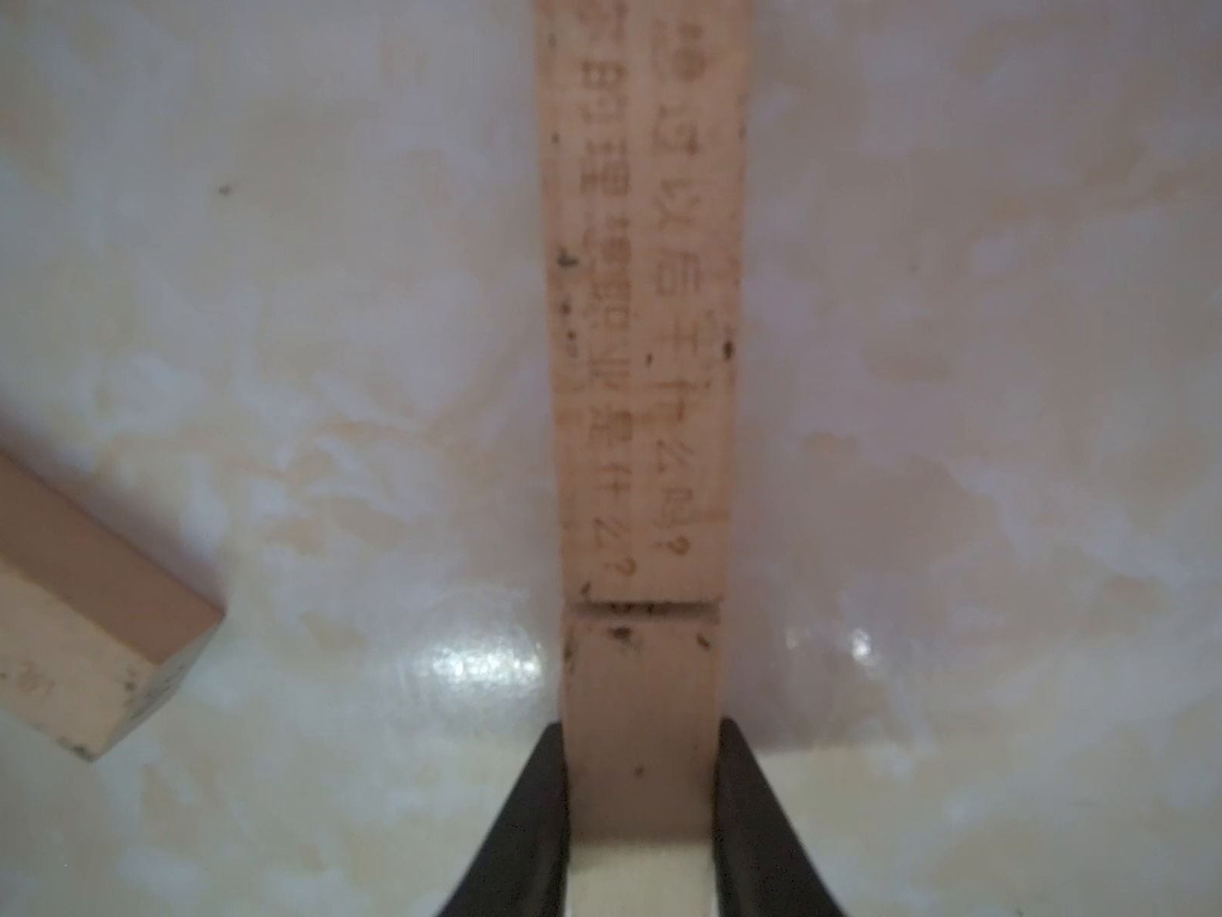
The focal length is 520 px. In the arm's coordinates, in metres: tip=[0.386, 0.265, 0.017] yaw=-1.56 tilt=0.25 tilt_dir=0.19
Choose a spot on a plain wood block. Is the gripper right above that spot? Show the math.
Plain wood block: pixel (639, 675)
Going straight down, the gripper lands at: (635, 752)
Gap right in the picture ≈ 0.001 m
Gap up in the picture ≈ 0.024 m
Picture right, in the arm's axes = (cos(yaw), sin(yaw)) = (cos(-1.56), sin(-1.56)) = (0.011, -1.000)
Picture up, in the arm's axes = (-sin(yaw), cos(yaw)) = (1.000, 0.011)
Move = gap right × picture right + gap up × picture up = 0.001 × (0.011, -1.000) + 0.024 × (1.000, 0.011) = (0.024, -0.001) m
Target = tip + move = (0.386, 0.265) + (0.024, -0.001) = (0.410, 0.264) m
Distance to move = √(0.024² + (-0.001)²) = 0.024 m
Lined up (within 0.02 m)? 0.024 ≥ 0.02, so no
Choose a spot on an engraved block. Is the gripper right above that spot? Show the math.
Engraved block: pixel (644, 318)
Going straight down, the gripper lands at: (635, 752)
Gap right in the picture ≈ 0.001 m
Gap up in the picture ≈ 0.073 m
Picture right, in the arm's axes = (cos(yaw), sin(yaw)) = (cos(-1.56), sin(-1.56)) = (0.011, -1.000)
Picture up, in the arm's axes = (-sin(yaw), cos(yaw)) = (1.000, 0.011)
Move = gap right × picture right + gap up × picture up = 0.001 × (0.011, -1.000) + 0.073 × (1.000, 0.011) = (0.073, 0.000) m
Target = tip + move = (0.386, 0.265) + (0.073, 0.000) = (0.459, 0.265) m
Distance to move = √(0.073² + 0.000²) = 0.073 m
Lined up (within 0.02 m)? 0.073 ≥ 0.02, so no
